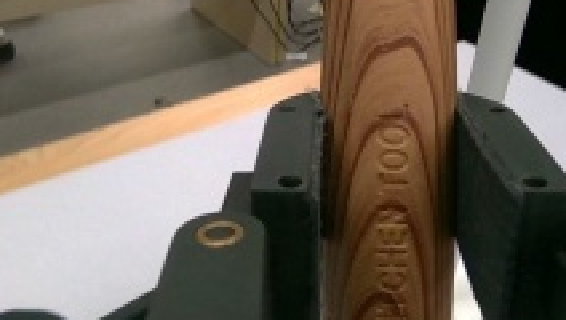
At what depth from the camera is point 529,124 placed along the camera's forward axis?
55.5 cm

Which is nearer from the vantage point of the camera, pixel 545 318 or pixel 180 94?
pixel 545 318

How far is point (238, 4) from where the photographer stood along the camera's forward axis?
187.9cm

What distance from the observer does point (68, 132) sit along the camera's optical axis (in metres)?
1.55

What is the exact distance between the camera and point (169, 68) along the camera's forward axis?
1828 millimetres

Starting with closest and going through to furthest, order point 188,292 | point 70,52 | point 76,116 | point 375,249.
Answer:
point 188,292 < point 375,249 < point 76,116 < point 70,52

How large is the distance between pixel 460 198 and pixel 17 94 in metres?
1.77

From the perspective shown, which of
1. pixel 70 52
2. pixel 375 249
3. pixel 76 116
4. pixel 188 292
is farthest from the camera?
pixel 70 52

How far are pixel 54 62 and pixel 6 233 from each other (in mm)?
1539

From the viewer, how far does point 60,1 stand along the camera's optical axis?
55.31 inches

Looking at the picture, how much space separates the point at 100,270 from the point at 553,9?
47.94 inches

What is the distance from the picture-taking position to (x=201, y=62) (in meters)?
1.87

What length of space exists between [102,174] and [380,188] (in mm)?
417

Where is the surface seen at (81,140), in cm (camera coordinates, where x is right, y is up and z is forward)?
(-18.0, 1.9, 53.7)

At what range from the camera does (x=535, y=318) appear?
8.0cm

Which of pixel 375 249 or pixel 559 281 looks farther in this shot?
pixel 375 249

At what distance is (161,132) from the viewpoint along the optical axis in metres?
0.56

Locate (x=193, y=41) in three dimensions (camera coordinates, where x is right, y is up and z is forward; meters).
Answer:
(-0.301, 0.408, 1.979)

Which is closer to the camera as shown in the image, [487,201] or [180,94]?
[487,201]

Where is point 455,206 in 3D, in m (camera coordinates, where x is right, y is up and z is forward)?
(0.029, -0.008, 0.098)

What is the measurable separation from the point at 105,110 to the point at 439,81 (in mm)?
1623

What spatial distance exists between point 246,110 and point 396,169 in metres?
0.50

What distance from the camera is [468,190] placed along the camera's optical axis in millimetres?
90
